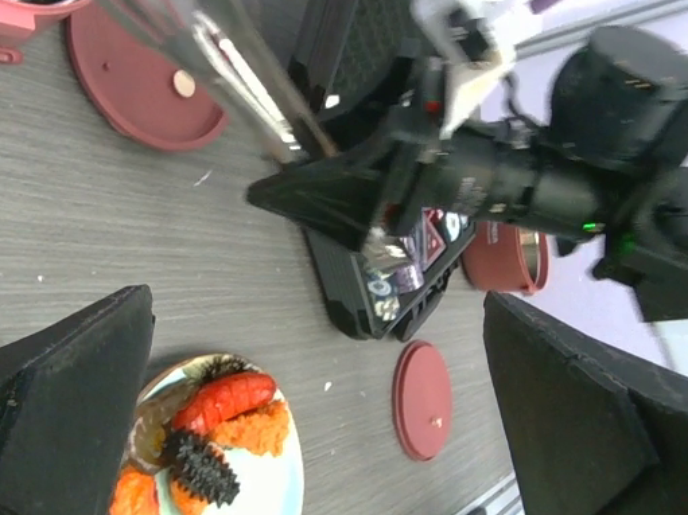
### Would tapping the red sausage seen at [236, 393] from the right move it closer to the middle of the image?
no

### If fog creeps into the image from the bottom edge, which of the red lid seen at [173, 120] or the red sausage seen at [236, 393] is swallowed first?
the red sausage

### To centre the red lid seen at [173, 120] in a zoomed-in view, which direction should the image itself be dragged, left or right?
right

